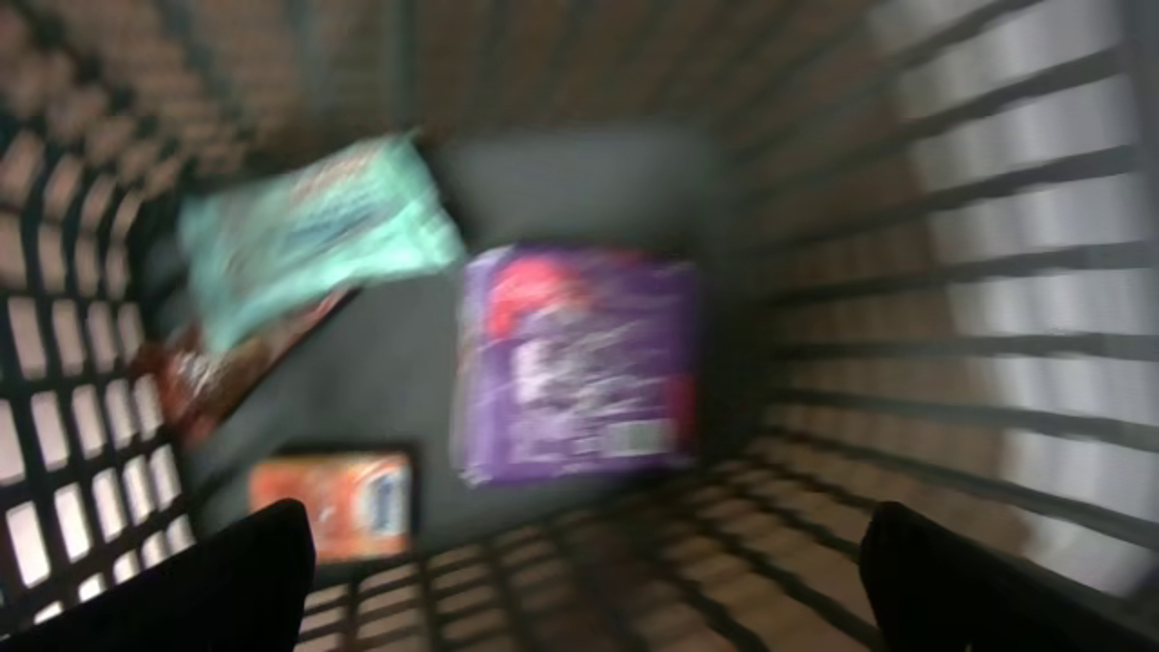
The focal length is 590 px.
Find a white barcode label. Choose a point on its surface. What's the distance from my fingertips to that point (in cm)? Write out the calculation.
Where the fingertips would meet: pixel (578, 535), depth ~ 9.5 cm
White barcode label: pixel (638, 437), depth ~ 32.3 cm
Ahead = object depth - fingertip depth = 32.3 - 9.5 = 22.8 cm
Right of the fingertips ~ 3.0 cm
Down from the fingertips ~ 2.7 cm
Distance = sqrt(ahead**2 + right**2 + down**2) = sqrt(22.8**2 + 3.0**2 + 2.7**2) = 23.2 cm
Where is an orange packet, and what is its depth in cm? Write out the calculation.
Position in the image: (352, 488)
Opposite edges: (329, 455), (332, 560)
Span in the image = sqrt((332 - 329)**2 + (560 - 455)**2) = 105 px
Actual span ~ 5.3 cm
Distance = focal length * actual span / span in the image = 590 * 5.3 / 105 = 29.8 cm
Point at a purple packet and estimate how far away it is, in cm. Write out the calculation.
Position in the image: (573, 401)
Opposite edges: (572, 474), (576, 251)
Span in the image = sqrt((576 - 572)**2 + (474 - 251)**2) = 223 px
Actual span ~ 11.9 cm
Distance = focal length * actual span / span in the image = 590 * 11.9 / 223 = 31.5 cm
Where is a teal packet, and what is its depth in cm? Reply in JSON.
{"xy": [319, 229], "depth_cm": 28.3}
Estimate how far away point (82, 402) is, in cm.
23.8
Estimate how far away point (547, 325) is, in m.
0.310
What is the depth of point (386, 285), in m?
0.341
